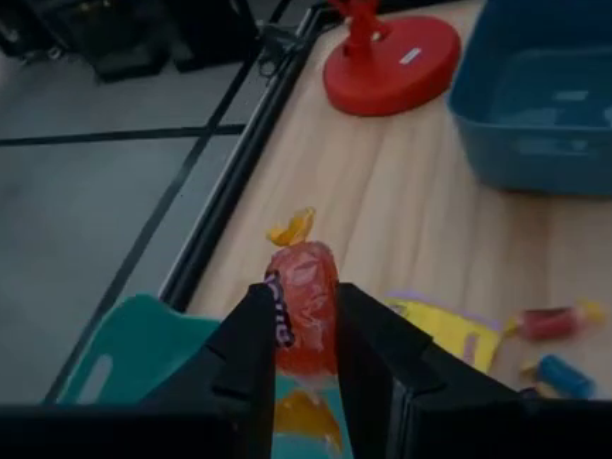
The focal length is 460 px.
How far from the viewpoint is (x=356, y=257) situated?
38.5cm

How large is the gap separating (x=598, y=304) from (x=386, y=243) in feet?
0.473

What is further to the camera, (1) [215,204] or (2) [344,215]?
(1) [215,204]

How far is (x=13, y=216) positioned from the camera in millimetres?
2195

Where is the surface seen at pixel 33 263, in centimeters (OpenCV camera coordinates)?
(-121.0, 15.1, 190.1)

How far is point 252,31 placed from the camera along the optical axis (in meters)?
2.353

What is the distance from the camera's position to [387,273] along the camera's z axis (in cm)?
36.7

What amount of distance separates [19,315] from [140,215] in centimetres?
63.3

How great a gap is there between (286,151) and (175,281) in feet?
0.615

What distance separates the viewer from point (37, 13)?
2.948 meters

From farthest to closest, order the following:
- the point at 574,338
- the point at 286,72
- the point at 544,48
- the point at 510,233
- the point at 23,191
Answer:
the point at 23,191
the point at 286,72
the point at 544,48
the point at 510,233
the point at 574,338

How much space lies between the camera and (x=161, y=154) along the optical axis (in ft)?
6.867

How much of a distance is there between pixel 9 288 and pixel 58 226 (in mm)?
346

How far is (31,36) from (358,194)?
12.727 feet

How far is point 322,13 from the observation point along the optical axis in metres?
0.621

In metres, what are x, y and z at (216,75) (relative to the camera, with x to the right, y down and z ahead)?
(-0.474, -0.819, 2.387)

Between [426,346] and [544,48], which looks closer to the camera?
[426,346]

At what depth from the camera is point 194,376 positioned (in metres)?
0.062

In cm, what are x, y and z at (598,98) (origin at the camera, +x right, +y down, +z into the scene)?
(24.0, -10.9, 40.6)

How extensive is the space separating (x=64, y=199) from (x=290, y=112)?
1.979 m

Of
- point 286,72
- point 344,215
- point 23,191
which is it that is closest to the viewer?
point 344,215

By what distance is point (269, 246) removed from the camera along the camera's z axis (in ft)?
1.384

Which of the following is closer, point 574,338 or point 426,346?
point 426,346
